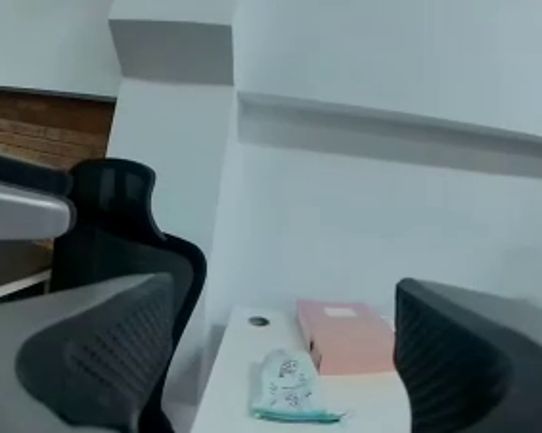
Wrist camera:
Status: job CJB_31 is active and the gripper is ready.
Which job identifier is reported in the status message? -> CJB_31
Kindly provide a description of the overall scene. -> A white table stands against a pale wall and holds a pink box with a light label, along with a soft white and teal packet. A black chair with a headrest is to the left of the table. Two dark, textured gripper fingers extend into the view from either side.
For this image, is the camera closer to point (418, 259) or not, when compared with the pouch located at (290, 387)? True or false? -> false
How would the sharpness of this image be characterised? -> Somewhat soft and slightly blurry
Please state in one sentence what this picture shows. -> The picture shows a white table holding a pink box and a small patterned packet, seen between two dark gripper fingers, with a black office chair to the left.
